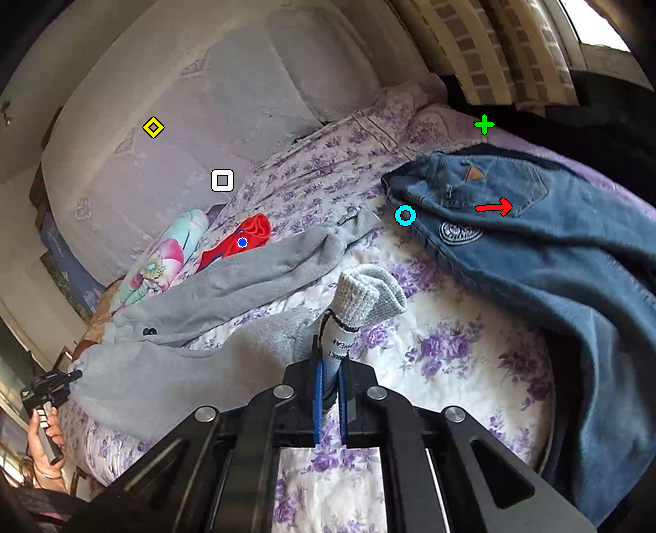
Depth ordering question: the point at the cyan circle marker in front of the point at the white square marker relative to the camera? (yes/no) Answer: yes
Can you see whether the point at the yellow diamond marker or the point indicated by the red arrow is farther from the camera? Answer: point at the yellow diamond marker
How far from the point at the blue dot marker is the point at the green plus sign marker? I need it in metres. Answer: 0.637
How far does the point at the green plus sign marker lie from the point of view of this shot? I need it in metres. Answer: 0.445
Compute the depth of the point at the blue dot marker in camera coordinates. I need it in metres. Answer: 0.502
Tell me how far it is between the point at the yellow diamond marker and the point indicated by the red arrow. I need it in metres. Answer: 1.143
